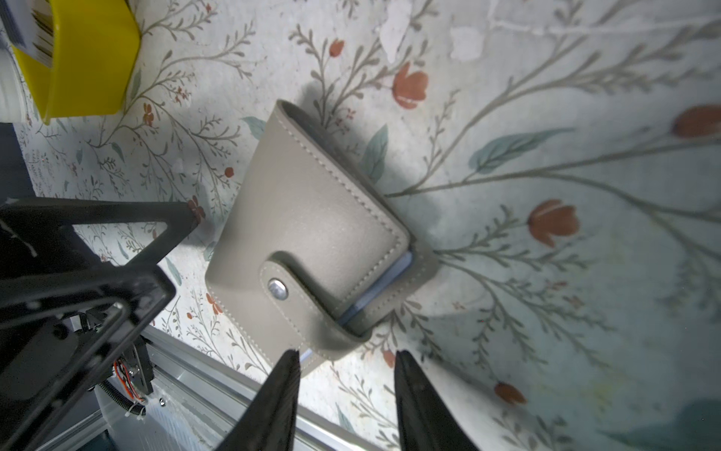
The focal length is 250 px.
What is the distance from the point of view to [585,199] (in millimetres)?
66

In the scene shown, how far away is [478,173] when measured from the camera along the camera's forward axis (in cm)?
7.8

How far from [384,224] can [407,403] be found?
0.052 metres

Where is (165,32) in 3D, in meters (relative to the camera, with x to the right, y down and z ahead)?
(-0.107, -0.103, 0.147)

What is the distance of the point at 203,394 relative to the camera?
0.231 m

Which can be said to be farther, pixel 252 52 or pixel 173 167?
pixel 173 167

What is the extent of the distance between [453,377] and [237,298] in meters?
0.102

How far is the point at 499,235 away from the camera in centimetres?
7.8

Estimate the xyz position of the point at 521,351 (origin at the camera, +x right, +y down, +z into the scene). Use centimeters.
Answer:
(5.6, 4.0, 8.2)

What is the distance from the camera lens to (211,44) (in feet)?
0.421

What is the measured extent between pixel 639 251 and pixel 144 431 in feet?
1.886

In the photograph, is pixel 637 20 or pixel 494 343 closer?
pixel 637 20

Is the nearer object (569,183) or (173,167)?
(569,183)

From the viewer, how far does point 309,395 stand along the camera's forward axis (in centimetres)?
14.6

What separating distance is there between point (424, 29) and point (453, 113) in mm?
26

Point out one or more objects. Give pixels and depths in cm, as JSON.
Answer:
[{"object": "holder", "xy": [312, 226], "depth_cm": 9.3}]

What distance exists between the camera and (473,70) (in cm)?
7.3

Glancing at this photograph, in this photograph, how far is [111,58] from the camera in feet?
0.517
